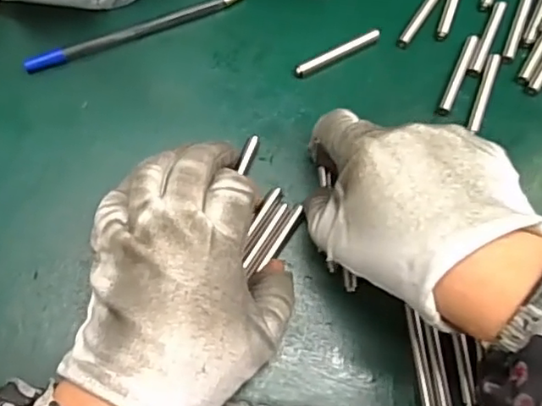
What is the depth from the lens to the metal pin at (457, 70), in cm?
35.1
